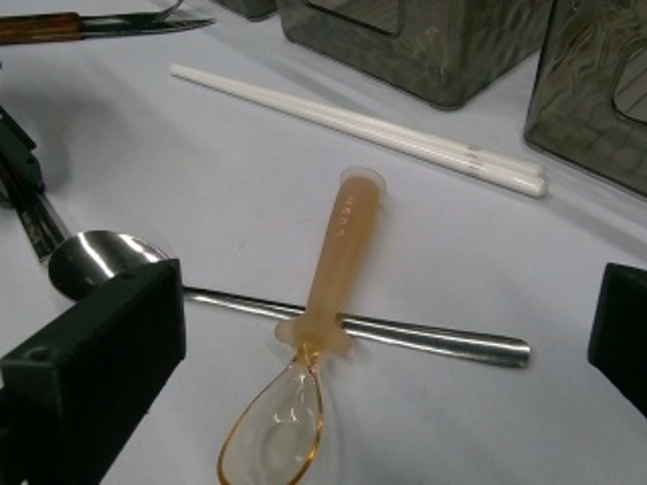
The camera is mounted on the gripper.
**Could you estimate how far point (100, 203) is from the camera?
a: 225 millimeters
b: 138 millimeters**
a

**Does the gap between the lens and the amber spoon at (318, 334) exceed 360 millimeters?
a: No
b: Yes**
a

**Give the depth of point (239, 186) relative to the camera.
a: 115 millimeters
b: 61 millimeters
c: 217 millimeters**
c

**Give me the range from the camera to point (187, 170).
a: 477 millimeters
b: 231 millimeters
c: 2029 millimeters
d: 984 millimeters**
b

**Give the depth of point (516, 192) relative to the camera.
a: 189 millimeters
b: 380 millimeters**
a

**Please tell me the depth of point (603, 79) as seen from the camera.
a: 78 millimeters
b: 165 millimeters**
b

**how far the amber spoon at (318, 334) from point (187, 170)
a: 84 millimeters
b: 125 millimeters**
b

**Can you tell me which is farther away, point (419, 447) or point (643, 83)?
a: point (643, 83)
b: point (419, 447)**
a

